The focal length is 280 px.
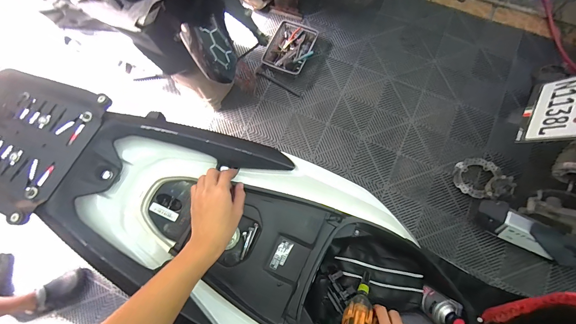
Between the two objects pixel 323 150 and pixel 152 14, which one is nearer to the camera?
pixel 152 14

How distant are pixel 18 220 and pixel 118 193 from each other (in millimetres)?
131

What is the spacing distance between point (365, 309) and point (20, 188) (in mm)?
617

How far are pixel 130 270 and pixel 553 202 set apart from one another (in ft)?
4.930

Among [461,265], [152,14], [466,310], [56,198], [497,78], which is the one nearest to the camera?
[56,198]

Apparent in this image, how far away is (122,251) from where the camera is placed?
47.0 centimetres

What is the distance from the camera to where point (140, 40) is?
3.462 ft

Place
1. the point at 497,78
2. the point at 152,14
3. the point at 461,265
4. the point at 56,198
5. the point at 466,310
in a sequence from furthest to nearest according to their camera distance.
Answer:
1. the point at 497,78
2. the point at 461,265
3. the point at 152,14
4. the point at 466,310
5. the point at 56,198

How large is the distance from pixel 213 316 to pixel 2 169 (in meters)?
0.417

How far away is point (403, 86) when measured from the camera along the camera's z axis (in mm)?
1493

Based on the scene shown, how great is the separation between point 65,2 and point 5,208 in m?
1.067

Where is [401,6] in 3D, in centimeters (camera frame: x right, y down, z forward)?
(68.6, -93.9, 166.4)

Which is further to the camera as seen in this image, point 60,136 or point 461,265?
point 461,265

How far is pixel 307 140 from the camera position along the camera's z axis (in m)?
1.446

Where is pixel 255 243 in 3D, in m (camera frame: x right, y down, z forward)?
(-0.063, 0.162, 0.550)

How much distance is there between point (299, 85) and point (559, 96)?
1.058 m

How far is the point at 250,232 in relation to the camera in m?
0.557

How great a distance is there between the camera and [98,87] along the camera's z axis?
5.589 feet

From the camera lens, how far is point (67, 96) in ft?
1.566

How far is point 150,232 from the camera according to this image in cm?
50.4

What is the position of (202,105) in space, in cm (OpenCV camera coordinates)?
(-46.7, -31.0, 152.9)

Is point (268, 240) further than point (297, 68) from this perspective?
No

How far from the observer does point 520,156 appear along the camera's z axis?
4.182ft
